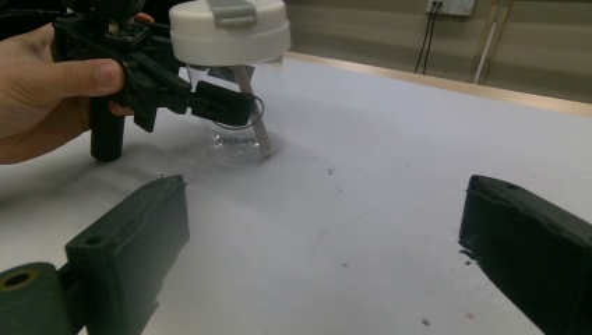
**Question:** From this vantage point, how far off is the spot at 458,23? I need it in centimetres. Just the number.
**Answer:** 122.9

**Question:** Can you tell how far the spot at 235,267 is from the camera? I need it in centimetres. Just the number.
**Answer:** 16.9

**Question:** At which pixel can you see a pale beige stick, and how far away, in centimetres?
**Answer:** 253,116, 21.9 cm

